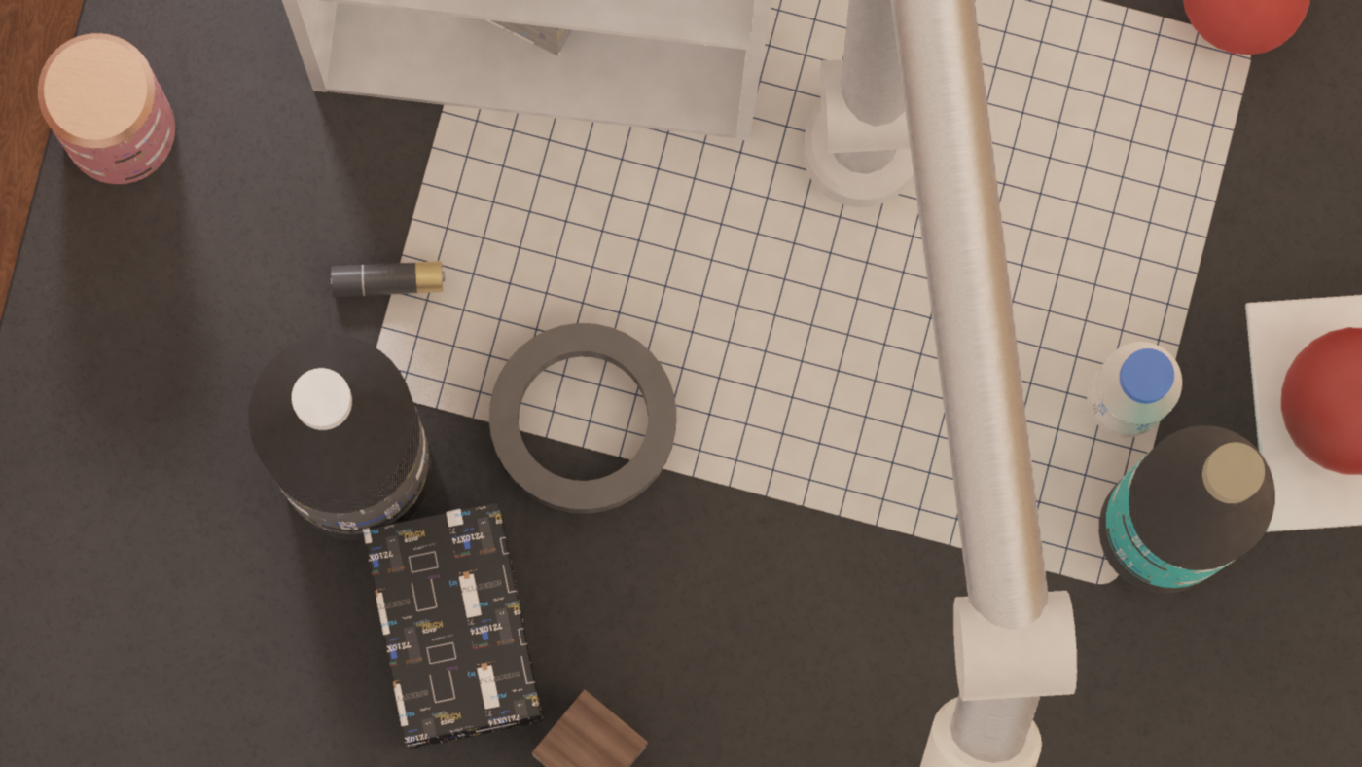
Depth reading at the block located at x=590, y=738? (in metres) 2.48 meters.
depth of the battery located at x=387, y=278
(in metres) 2.54 meters.
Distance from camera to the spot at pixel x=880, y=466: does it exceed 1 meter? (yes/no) Yes.
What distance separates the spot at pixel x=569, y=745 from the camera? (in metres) 2.48 meters.
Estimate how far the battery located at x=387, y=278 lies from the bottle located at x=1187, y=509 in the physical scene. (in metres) 0.51 meters.
